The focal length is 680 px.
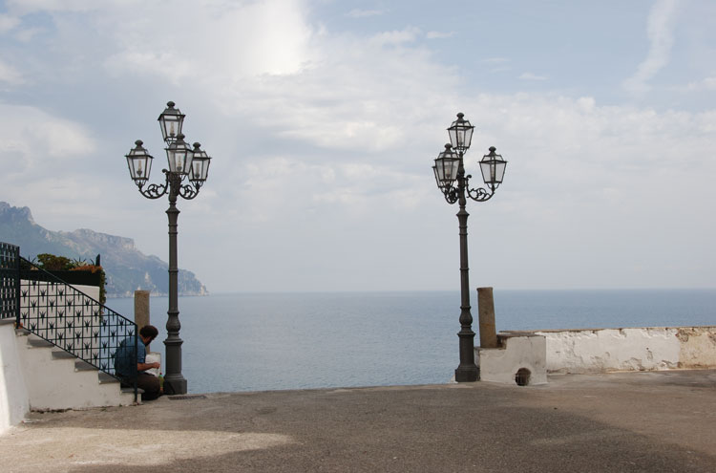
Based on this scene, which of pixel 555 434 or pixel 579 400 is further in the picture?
pixel 579 400

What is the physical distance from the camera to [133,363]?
11047 mm

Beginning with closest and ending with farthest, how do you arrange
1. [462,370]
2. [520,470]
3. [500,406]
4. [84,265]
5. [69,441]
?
1. [520,470]
2. [69,441]
3. [500,406]
4. [462,370]
5. [84,265]

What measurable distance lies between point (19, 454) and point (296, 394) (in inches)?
202

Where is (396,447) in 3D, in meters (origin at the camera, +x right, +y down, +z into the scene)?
(0.42, 2.31, 7.48)

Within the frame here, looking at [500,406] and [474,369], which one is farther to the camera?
[474,369]

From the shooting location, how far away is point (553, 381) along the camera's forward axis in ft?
43.4

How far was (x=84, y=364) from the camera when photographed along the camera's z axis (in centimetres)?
1065

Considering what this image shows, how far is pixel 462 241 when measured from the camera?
1339 centimetres

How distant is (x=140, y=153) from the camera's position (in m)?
12.9

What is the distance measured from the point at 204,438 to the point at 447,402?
13.0ft

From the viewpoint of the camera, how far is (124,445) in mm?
7781

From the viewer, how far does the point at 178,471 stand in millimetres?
6555

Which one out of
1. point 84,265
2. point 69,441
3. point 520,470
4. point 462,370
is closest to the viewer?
point 520,470

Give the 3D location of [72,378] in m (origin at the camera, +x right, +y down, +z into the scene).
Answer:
(-4.36, 2.17, 10.43)

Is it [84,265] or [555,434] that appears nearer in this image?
[555,434]

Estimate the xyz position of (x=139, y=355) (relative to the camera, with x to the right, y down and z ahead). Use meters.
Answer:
(-3.69, 2.02, 11.57)

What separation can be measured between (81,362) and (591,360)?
10061 mm

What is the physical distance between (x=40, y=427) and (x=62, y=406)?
1.28 meters

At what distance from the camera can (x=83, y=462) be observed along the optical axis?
6.95 metres

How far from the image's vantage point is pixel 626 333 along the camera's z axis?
576 inches

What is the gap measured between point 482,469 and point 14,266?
25.7 feet

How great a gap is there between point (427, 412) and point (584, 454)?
9.71 feet
